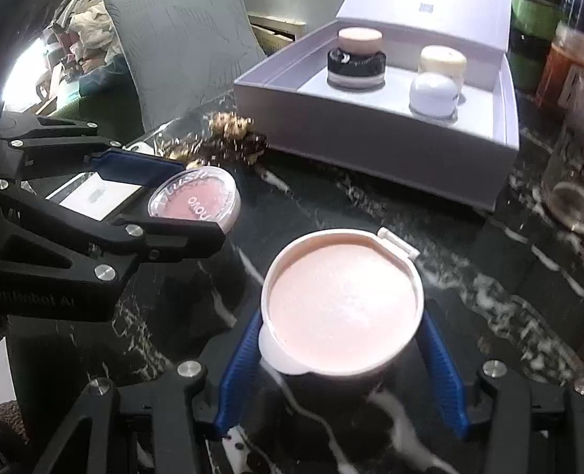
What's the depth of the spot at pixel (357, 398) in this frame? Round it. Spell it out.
Fifteen centimetres.
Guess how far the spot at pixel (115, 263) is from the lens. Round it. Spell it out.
Ten centimetres.
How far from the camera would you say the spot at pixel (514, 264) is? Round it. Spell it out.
Eighteen centimetres.
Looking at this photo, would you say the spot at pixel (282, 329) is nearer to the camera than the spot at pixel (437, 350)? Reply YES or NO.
NO.
